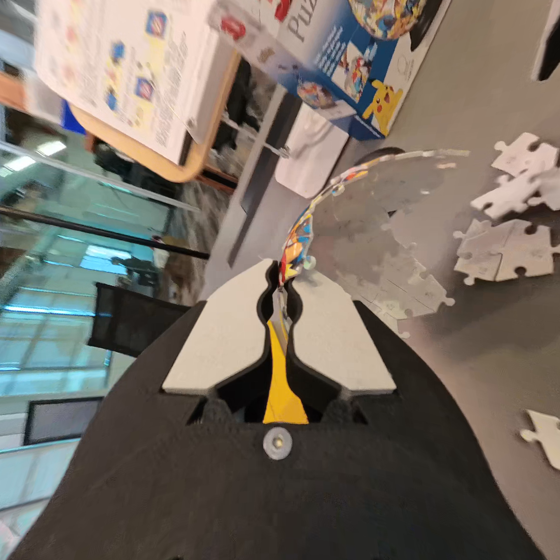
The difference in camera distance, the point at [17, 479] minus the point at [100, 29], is 9.6 feet.
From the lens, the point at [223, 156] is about 11.1 feet away.
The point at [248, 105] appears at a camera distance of 4.8 feet.
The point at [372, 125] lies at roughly 0.8 feet from the camera.
